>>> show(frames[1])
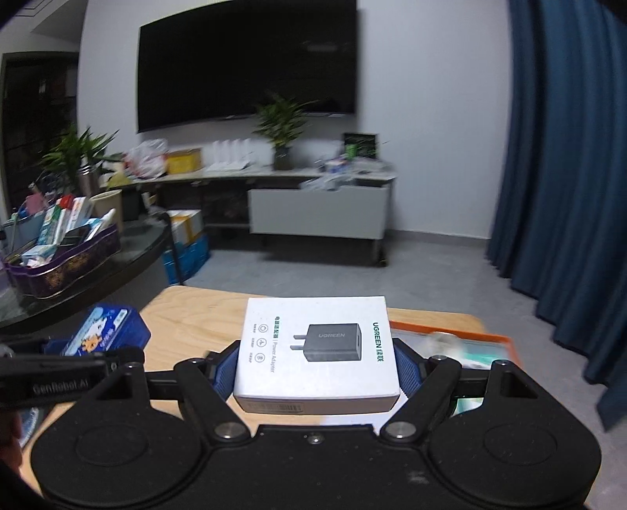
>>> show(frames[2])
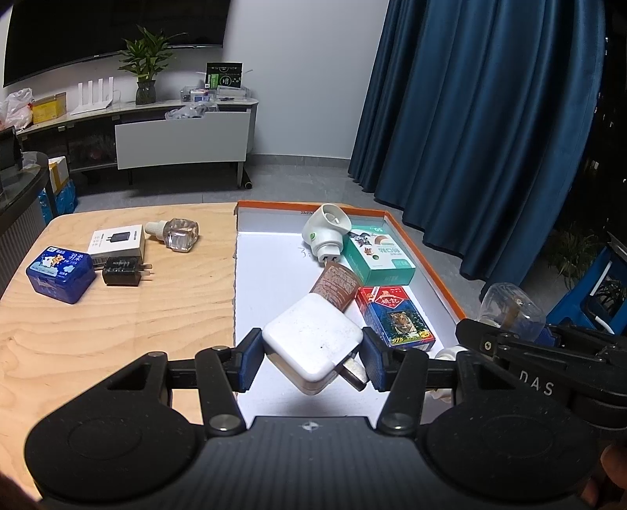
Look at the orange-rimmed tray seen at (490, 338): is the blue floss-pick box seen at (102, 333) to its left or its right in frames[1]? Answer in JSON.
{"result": "left"}
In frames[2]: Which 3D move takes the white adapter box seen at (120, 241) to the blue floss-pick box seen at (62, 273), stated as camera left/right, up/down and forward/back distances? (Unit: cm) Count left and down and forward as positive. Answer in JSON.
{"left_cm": 3.8, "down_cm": 4.0, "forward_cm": -7.4}
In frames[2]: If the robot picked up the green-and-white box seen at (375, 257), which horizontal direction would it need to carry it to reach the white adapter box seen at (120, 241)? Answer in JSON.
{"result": "left"}
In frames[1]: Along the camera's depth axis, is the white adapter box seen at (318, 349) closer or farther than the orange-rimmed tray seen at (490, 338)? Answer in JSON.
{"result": "closer"}
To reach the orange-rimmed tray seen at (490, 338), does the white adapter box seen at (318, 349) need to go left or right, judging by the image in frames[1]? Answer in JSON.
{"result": "right"}
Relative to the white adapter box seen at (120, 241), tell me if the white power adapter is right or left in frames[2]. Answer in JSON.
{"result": "right"}
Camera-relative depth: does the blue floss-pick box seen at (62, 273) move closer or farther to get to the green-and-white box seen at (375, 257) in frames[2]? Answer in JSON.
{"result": "farther"}
